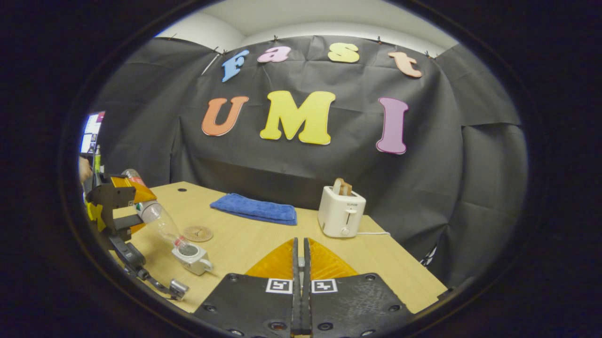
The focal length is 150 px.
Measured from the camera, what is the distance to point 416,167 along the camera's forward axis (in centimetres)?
53.6

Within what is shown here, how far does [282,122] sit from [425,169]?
2.351 feet

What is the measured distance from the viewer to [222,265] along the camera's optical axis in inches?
10.77

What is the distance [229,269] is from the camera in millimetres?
267

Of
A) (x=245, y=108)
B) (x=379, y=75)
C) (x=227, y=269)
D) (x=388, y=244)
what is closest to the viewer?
(x=227, y=269)

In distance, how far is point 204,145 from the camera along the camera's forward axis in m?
0.796

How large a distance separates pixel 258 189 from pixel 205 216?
0.332 meters

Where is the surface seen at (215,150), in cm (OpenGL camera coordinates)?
(-47.7, 21.6, -78.9)

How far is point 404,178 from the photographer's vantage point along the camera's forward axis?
569mm

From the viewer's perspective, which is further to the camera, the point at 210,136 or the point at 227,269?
the point at 210,136

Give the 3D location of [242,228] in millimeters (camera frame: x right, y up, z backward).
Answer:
(-187, -175, -481)

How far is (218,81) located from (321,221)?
3.762 feet

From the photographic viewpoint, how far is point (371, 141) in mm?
588

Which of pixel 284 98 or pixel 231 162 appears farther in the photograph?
pixel 231 162

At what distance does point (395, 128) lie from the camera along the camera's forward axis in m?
0.537

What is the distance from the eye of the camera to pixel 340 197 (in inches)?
18.06

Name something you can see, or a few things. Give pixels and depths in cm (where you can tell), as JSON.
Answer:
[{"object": "bottle", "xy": [160, 223]}, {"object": "blue cloth", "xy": [255, 209], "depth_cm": 63.1}, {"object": "white toaster", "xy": [340, 212], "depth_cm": 46.1}]

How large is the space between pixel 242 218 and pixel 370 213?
566mm
